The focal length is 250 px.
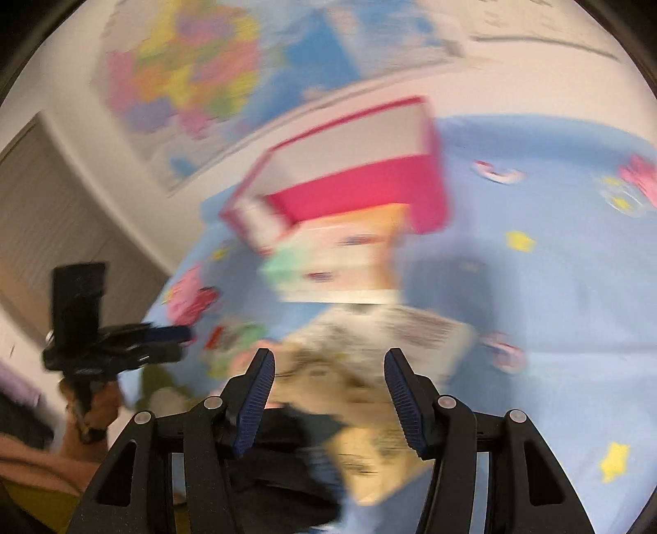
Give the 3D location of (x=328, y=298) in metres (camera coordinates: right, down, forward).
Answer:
(-0.002, 0.008, 0.216)

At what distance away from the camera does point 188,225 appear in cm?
85.0

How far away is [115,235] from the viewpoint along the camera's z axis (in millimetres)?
1044

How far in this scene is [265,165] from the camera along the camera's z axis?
38.4cm

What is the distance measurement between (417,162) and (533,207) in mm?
148

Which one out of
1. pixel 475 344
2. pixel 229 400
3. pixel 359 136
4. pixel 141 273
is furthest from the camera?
pixel 141 273

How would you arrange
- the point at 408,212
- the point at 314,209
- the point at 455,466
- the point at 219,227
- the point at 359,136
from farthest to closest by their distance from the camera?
1. the point at 219,227
2. the point at 359,136
3. the point at 314,209
4. the point at 408,212
5. the point at 455,466

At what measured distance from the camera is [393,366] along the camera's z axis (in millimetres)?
103

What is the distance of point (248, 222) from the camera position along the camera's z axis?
9.87 inches

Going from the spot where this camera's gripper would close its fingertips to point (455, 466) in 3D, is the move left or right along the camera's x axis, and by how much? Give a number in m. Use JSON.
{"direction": "right", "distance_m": 0.031}

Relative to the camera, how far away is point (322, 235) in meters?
0.226

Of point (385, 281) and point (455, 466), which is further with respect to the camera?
point (385, 281)

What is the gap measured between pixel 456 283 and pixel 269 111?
1.400ft

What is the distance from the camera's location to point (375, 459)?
0.121 metres

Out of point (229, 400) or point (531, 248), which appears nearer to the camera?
point (229, 400)

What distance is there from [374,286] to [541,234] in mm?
175

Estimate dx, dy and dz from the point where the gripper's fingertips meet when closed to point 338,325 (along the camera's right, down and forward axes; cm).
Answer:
(0.5, -0.7, 7.5)

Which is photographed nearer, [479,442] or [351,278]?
[479,442]

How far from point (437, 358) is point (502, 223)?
159mm

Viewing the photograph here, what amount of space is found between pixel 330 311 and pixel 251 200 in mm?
139

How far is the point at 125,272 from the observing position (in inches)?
43.49

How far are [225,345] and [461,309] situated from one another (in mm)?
257

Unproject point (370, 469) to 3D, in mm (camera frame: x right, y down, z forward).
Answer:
(23, 104, 118)

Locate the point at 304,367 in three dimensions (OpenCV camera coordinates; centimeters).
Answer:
(-1.8, 5.4, 17.0)

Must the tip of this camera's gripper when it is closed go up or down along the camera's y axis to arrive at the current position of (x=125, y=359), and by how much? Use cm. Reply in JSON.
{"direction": "down", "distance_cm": 2.0}

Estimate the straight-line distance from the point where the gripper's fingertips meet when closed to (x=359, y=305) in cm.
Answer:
9.4

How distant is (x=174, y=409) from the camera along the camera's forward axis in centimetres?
21.8
